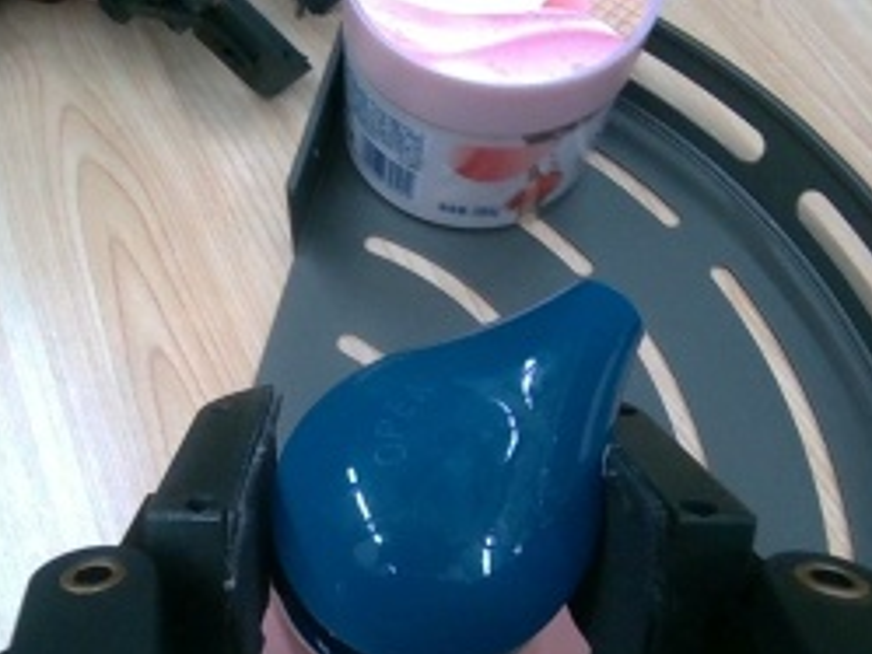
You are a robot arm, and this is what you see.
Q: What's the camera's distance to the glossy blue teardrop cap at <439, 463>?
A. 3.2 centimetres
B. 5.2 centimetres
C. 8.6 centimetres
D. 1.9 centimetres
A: C
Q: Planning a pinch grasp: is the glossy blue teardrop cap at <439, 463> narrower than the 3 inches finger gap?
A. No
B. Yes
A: B
